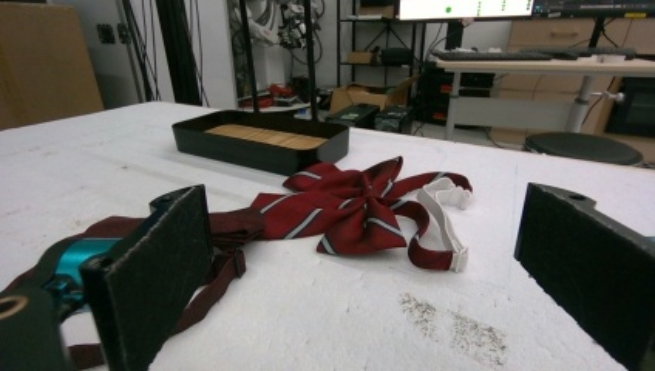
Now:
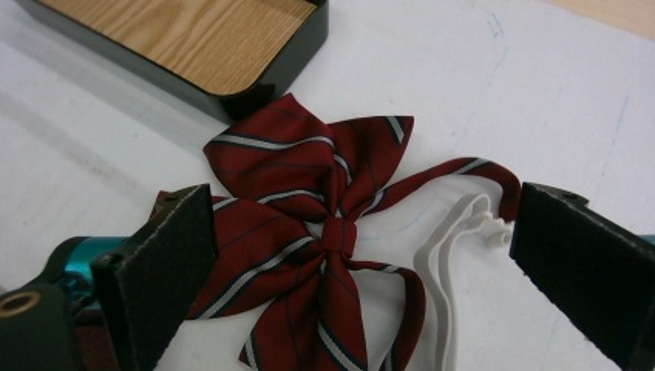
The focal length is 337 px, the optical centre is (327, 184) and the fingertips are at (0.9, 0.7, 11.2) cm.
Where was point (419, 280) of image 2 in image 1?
[422, 205]
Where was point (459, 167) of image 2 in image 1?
[433, 177]
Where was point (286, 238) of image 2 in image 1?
[339, 203]
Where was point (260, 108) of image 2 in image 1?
[316, 163]
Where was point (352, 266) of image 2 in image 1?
[382, 203]
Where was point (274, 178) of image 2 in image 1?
[328, 184]
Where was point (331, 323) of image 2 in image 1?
[377, 215]
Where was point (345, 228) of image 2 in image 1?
[375, 190]
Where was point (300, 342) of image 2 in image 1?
[359, 231]
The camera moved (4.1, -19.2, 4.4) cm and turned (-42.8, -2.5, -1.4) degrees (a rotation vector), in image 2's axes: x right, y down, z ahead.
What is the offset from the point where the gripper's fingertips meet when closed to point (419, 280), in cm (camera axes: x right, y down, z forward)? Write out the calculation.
In image 1: (422, 205)
Lens distortion: small
Corrected for the turn = (422, 205) rotated by (42.8, 2.5, 1.4) degrees = (472, -90)
Shift in y = -90 - 280 = -370 px
Pixels from centre = -90 - 184 = -274 px
Depth = (focal length * move down - pixels from centre * move ahead) / shift = (337 * (-19.2) - (-274) * 4.4) / (-370) = (-6470.4 - (-1205.6)) / (-370) = -5264.8 / (-370) = 14.2 cm
Right of the camera = (x - centre x) * depth / focal length = (419 - 327) * 14.2 / 337 = 3.9 cm
Down from the camera = (y - centre y) * depth / focal length = (280 - 184) * 14.2 / 337 = 4.0 cm
Offset = (right, down, depth) - fingertips = (3.9, 4.0, 14.2) - (0.9, 0.7, 11.2) = (3.0, 3.3, 3.0) cm
Would the fingertips close on that exact spot? no
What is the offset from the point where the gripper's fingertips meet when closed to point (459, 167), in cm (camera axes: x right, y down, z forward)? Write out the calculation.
In image 1: (433, 177)
Lens distortion: small
Corrected for the turn = (433, 177) rotated by (42.8, 2.5, 1.4) degrees = (499, -140)
Shift in y = -140 - 167 = -307 px
Pixels from centre = -140 - 184 = -324 px
Depth = (focal length * move down - pixels from centre * move ahead) / shift = (337 * (-19.2) - (-324) * 4.4) / (-307) = (-6470.4 - (-1425.6)) / (-307) = -5044.8 / (-307) = 16.4 cm
Right of the camera = (x - centre x) * depth / focal length = (459 - 327) * 16.4 / 337 = 6.4 cm
Down from the camera = (y - centre y) * depth / focal length = (167 - 184) * 16.4 / 337 = -0.8 cm
Offset = (right, down, depth) - fingertips = (6.4, -0.8, 16.4) - (0.9, 0.7, 11.2) = (5.5, -1.5, 5.2) cm
Would the fingertips close on that exact spot? no
